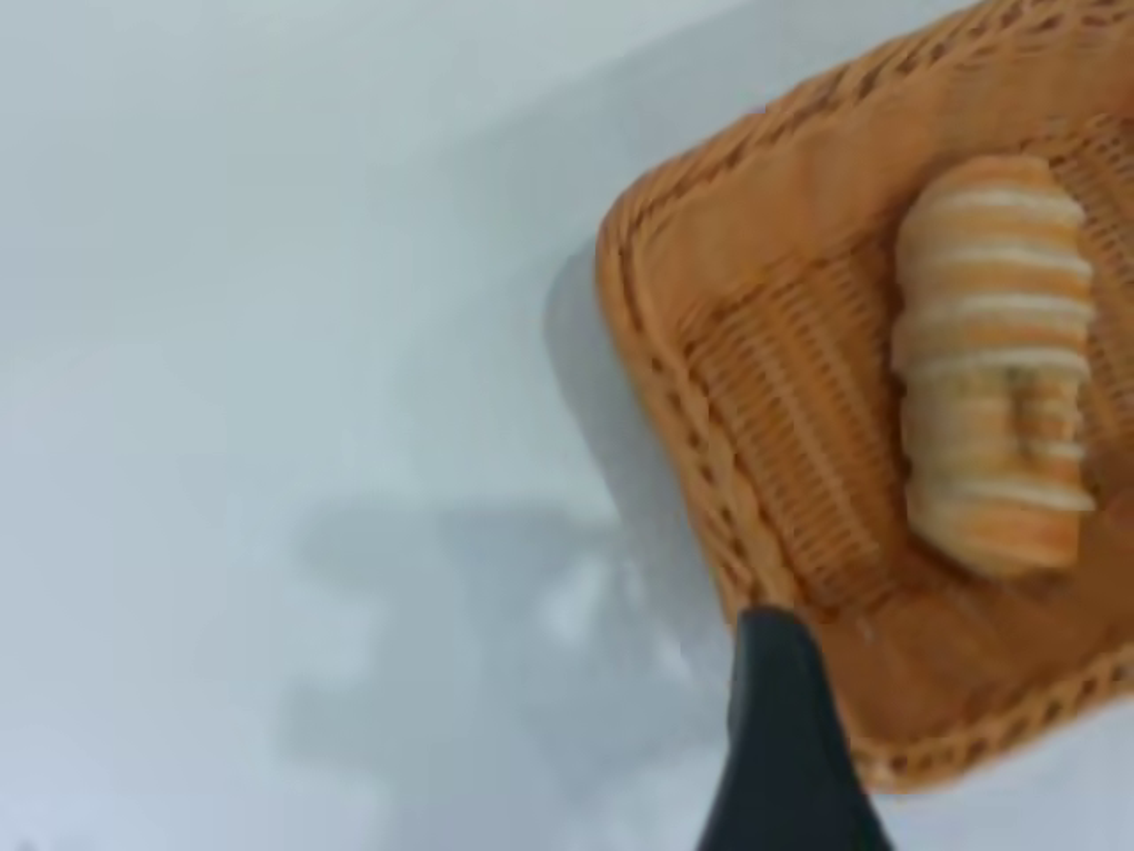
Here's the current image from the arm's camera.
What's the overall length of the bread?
14.3 centimetres

